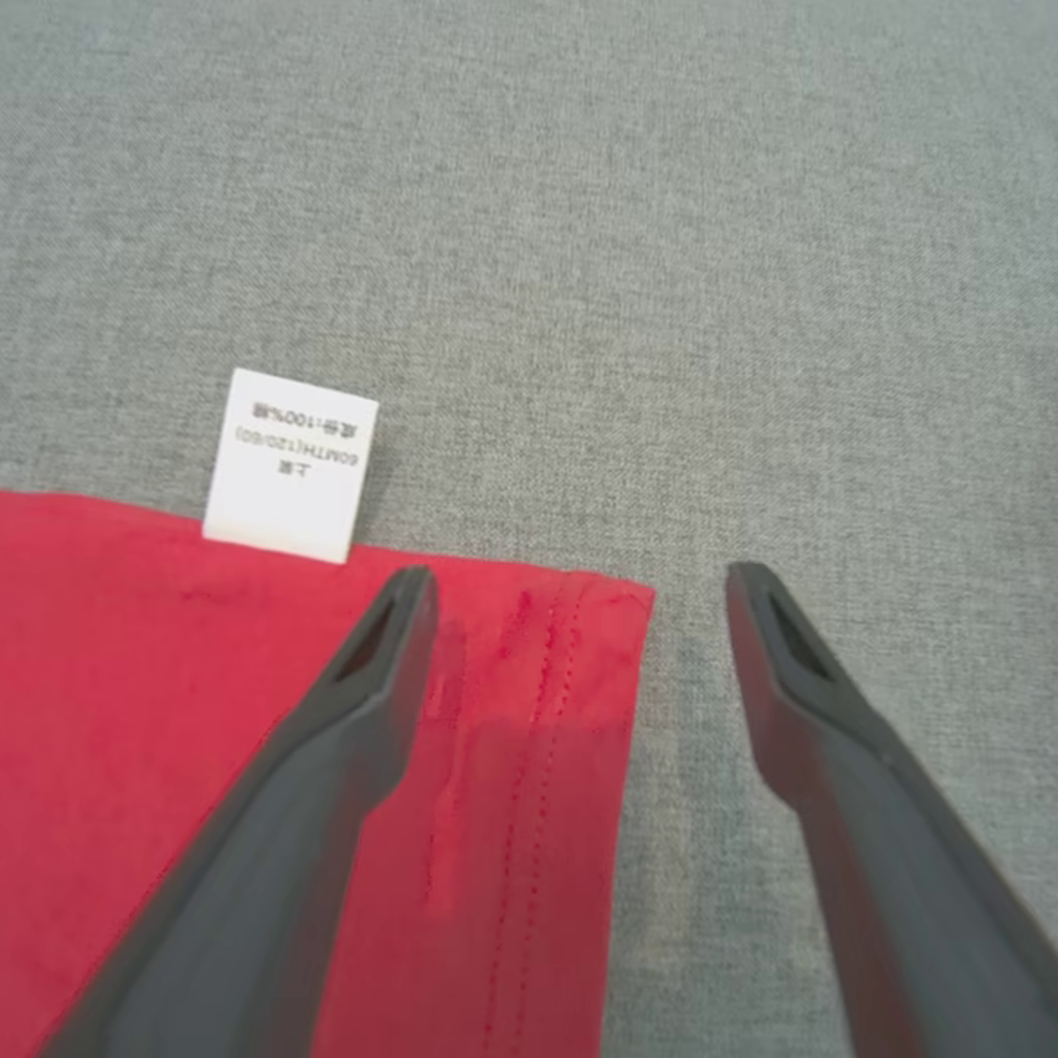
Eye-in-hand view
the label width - 1 inch
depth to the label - 5 inches
